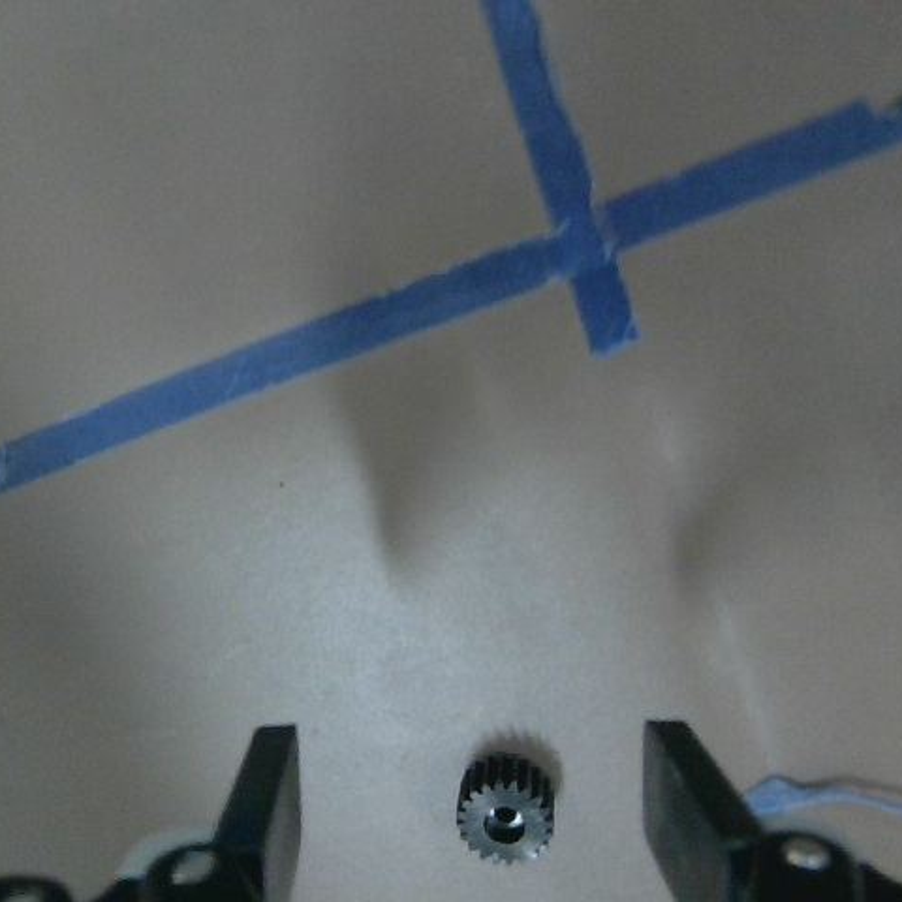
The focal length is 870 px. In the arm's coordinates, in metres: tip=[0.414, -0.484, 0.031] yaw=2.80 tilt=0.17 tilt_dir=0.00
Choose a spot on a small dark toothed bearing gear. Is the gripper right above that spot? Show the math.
Small dark toothed bearing gear: pixel (506, 797)
Where the gripper would land: (483, 680)
Gap right in the image ≈ 0.006 m
Gap up in the image ≈ -0.025 m
Image right, in the arm's axes = (cos(yaw), sin(yaw)) = (cos(2.80), sin(2.80)) = (-0.942, 0.335)
Image up, in the arm's axes = (-sin(yaw), cos(yaw)) = (-0.335, -0.942)
Move = gap right × image right + gap up × image up = 0.006 × (-0.942, 0.335) + (-0.025) × (-0.335, -0.942) = (0.003, 0.026) m
New position = tip + move = (0.414, -0.484) + (0.003, 0.026) = (0.417, -0.458) m
Length of the move = √(0.003² + 0.026²) = 0.026 m
Lined up (within 0.02 m)? 0.026 ≥ 0.02, so no
